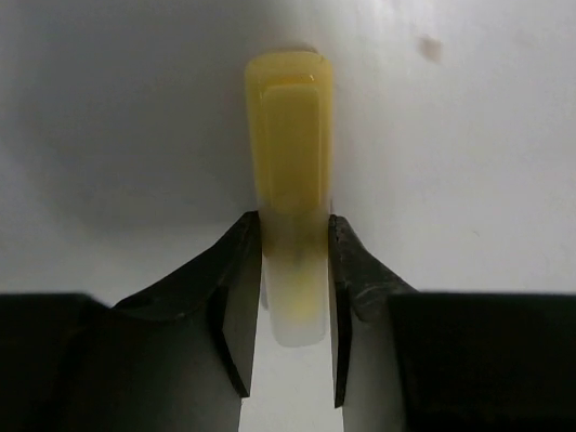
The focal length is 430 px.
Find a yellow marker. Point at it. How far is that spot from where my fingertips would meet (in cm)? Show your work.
Where the fingertips would meet: pixel (295, 224), depth ≈ 14.9 cm
Yellow marker: pixel (287, 84), depth ≈ 11.5 cm
Ahead = object depth - fingertip depth = 11.5 - 14.9 = -3.4 cm
Right of the fingertips ≈ -0.1 cm
Down from the fingertips ≈ -4.1 cm
Straight-line distance = sqrt(ahead^2 + right^2 + down^2) = sqrt((-3.4)^2 + (-0.1)^2 + (-4.1)^2) = 5.3 cm
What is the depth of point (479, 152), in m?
0.151
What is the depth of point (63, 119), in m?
0.124
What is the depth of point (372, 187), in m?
0.155
